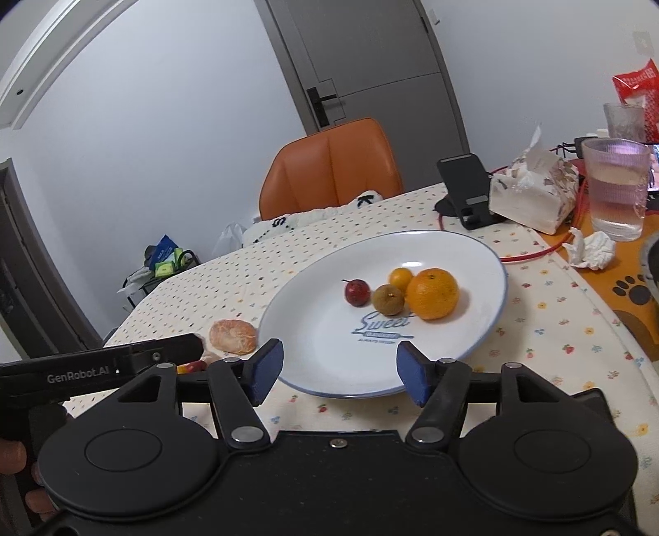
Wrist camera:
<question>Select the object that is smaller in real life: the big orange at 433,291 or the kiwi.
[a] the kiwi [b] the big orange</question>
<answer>a</answer>
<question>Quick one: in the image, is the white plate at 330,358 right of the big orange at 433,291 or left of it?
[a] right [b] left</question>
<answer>b</answer>
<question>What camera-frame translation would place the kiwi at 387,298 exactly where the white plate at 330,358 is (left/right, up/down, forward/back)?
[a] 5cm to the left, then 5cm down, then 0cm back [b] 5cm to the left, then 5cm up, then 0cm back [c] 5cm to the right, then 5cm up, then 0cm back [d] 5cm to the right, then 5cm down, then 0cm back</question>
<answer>a</answer>
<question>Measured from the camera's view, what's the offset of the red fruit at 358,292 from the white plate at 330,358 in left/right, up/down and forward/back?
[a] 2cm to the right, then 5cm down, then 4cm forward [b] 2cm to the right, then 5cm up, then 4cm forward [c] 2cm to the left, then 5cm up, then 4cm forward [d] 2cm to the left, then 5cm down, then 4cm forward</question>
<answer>b</answer>
